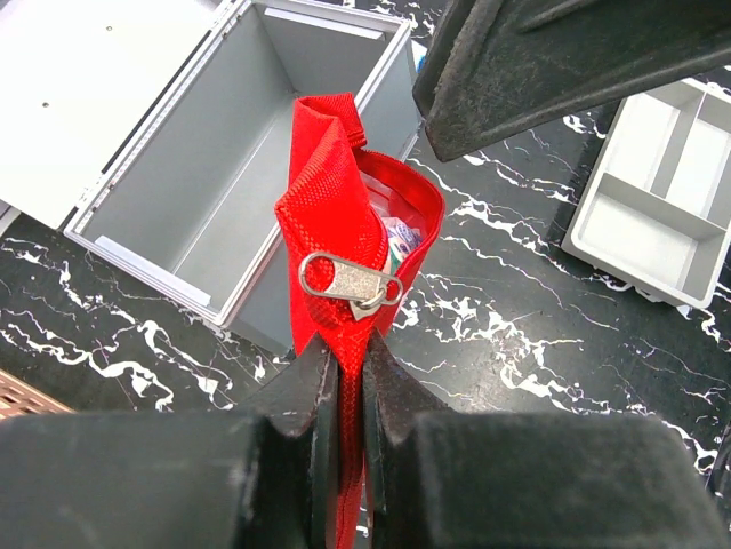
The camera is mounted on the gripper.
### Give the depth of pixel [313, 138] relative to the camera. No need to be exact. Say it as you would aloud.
Eighteen centimetres

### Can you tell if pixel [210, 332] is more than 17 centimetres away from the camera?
Yep

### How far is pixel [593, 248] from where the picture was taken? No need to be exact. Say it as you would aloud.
Forty-three centimetres

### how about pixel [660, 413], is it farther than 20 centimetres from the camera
Yep

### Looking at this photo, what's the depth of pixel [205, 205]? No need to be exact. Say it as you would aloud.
Forty-three centimetres

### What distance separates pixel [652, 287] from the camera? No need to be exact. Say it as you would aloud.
Forty-two centimetres

